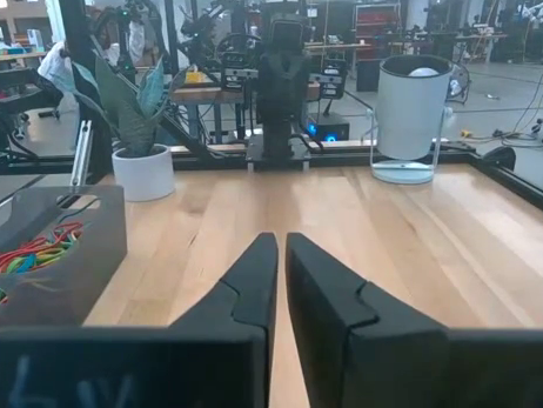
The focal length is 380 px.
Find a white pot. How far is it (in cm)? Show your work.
Location: (145, 178)
Edge pixels: (115, 177), (172, 170)
Size in pixels = √((172 - 115)² + (177 - 170)²) = 57 px
Actual size ≈ 9.2 cm
Depth = focal length · actual size / size in pixels = 380 · 9.2 / 57 = 61.3 cm
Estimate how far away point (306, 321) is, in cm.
8.9
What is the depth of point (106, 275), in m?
0.41
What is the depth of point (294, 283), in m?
0.10
